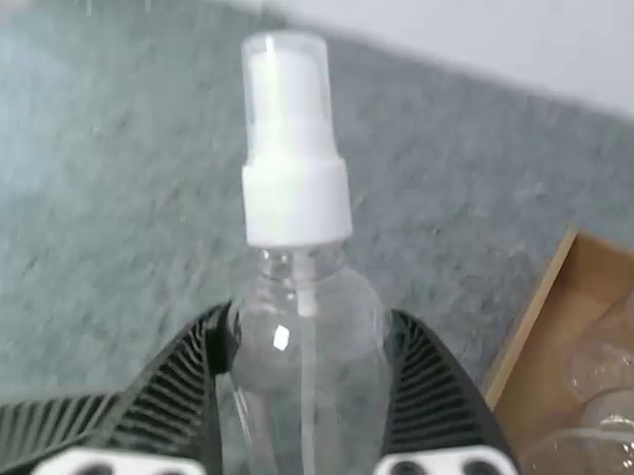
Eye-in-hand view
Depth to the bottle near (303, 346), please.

It's roughly 119 millimetres from the lens.

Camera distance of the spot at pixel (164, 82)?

468 millimetres.

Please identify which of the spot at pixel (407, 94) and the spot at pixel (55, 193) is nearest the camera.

That's the spot at pixel (55, 193).

